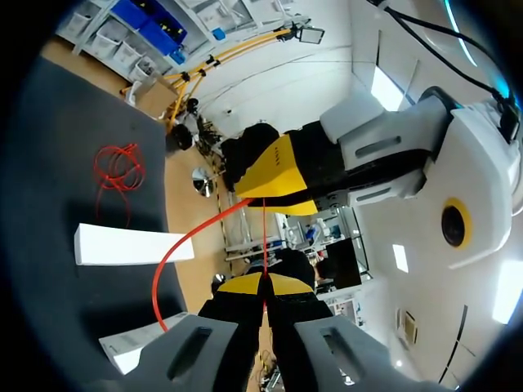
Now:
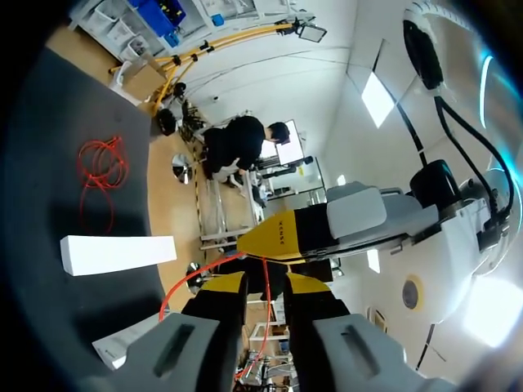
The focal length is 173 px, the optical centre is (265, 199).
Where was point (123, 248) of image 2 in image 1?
[137, 241]
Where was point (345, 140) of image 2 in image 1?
hidden
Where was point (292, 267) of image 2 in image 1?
[320, 272]
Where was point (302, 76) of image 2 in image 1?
[310, 80]
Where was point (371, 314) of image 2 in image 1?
[401, 316]
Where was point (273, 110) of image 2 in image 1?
[287, 118]
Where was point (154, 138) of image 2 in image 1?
[171, 153]
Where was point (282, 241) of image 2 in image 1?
[278, 162]
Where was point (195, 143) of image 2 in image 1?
[214, 156]
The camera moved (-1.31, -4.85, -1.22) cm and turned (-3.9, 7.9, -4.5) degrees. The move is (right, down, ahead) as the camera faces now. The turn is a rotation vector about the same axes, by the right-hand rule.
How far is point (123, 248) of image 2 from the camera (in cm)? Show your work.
In image 1: (137, 241)
Lens distortion: too large to triangulate
Estimated depth ≈ 22.8 cm
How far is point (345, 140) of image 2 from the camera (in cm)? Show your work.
In image 1: hidden, so can't triangulate
Estimated depth ≈ 340.3 cm
